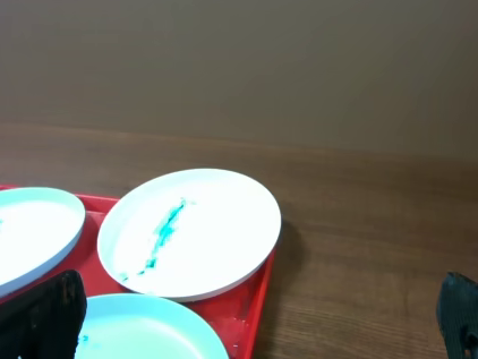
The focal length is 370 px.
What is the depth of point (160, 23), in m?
0.589
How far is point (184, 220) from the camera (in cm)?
40.5
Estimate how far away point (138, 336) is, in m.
0.280
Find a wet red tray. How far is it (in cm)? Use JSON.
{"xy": [231, 309], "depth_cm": 31.0}
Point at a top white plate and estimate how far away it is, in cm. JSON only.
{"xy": [190, 230], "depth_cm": 39.2}
